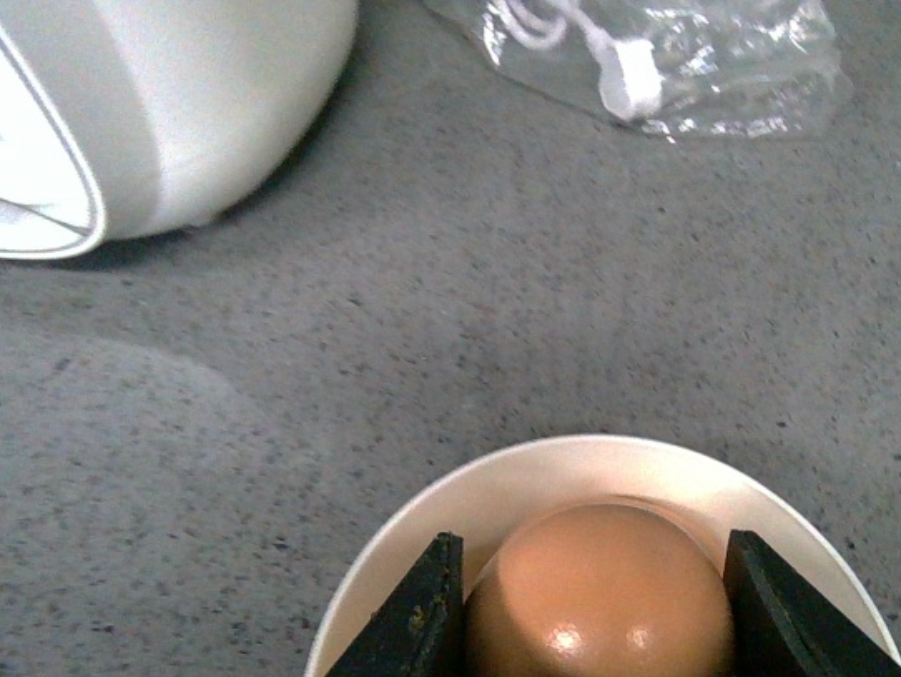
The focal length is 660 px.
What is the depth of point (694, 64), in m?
0.28
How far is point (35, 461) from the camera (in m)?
0.21
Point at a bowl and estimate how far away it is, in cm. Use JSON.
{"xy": [509, 486], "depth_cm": 15.5}
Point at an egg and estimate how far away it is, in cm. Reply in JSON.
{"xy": [597, 661], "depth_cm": 8.3}
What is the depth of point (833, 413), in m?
0.21
